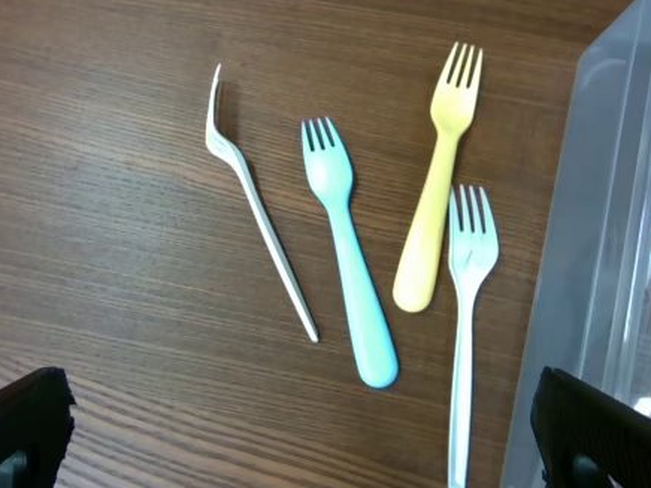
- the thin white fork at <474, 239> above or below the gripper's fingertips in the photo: above
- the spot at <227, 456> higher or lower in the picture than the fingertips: lower
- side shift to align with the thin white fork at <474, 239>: right: 3.7 inches
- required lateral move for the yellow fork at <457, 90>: right
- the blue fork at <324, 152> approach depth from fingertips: 7.7 inches
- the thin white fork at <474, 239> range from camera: 10.4 inches
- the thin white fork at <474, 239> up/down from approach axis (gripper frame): down: 2.1 inches
